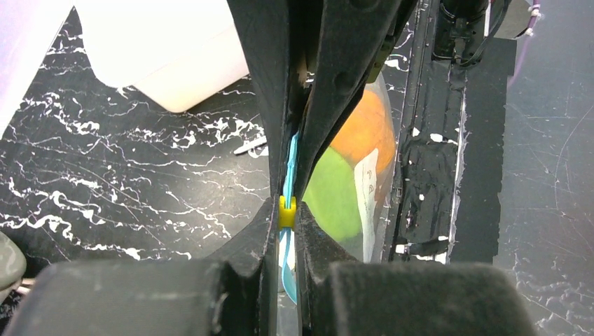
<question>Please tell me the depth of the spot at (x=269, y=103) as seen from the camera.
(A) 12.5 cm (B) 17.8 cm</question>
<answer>A</answer>
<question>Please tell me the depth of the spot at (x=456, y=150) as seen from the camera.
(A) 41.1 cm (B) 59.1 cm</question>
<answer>A</answer>
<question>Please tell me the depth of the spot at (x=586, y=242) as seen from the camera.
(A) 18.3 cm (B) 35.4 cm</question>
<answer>B</answer>
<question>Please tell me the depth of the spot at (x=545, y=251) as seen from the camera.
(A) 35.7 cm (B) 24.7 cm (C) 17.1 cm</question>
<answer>A</answer>
